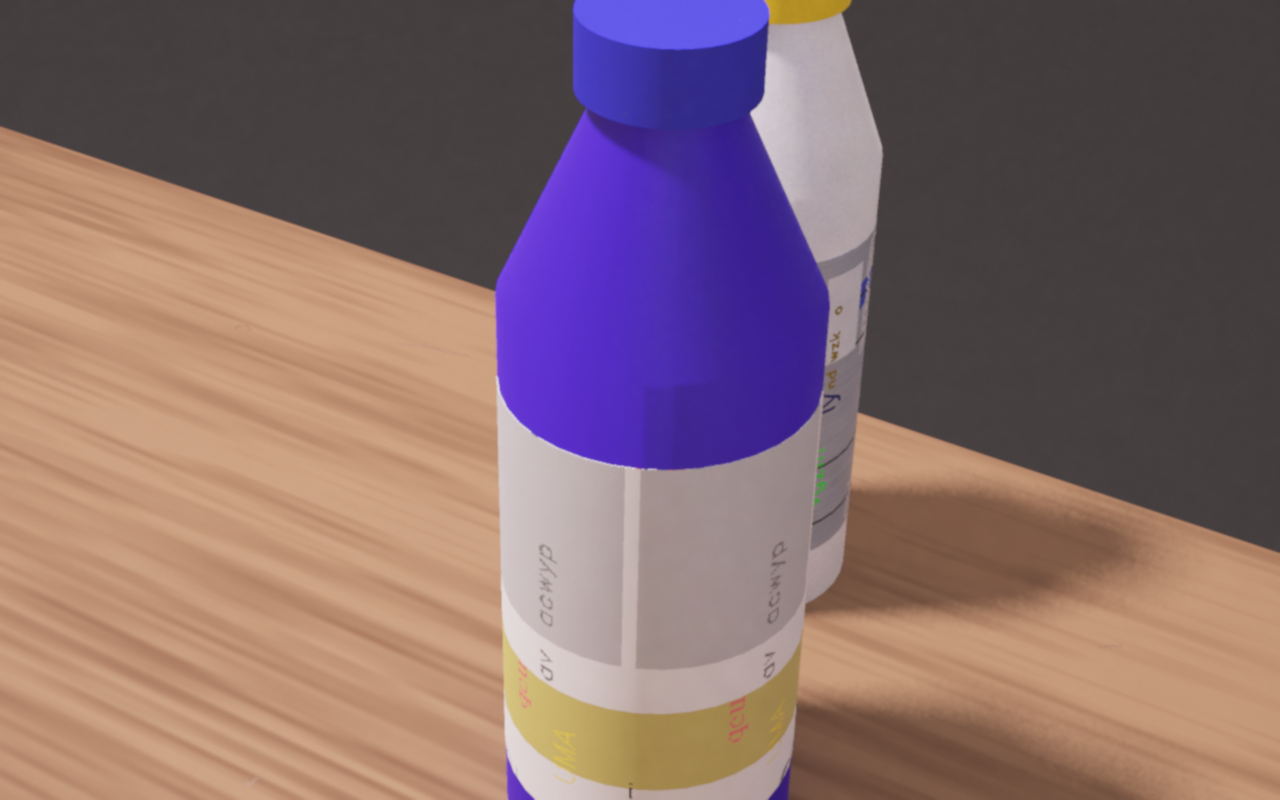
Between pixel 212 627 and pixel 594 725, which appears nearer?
pixel 594 725

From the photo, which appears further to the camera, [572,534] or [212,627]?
[212,627]

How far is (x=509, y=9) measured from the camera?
2766 mm

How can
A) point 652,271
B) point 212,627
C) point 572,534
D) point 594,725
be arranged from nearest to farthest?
point 652,271, point 572,534, point 594,725, point 212,627

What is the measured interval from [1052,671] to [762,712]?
97 millimetres

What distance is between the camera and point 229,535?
1.508 ft

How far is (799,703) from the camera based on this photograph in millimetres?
416

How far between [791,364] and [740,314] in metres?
0.014

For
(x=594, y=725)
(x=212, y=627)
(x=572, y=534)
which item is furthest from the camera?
(x=212, y=627)

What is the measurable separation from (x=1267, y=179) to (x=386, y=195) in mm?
1054

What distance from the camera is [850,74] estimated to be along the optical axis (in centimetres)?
38.5

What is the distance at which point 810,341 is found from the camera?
0.318m

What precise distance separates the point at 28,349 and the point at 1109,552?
0.284 metres

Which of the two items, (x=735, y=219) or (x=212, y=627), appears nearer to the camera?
(x=735, y=219)

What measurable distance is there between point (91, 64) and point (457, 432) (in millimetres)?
2239

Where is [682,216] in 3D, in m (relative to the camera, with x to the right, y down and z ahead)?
(0.007, -0.028, 0.303)

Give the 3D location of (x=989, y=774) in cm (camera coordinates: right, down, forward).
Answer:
(7.1, 7.6, 39.9)

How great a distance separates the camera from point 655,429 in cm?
31.2

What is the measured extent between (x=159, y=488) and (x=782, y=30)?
0.197 metres

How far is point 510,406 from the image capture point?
1.076 feet

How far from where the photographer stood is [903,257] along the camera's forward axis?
2202mm

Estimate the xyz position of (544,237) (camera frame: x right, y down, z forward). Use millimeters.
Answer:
(-15, -26, 314)

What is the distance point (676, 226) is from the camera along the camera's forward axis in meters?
0.303
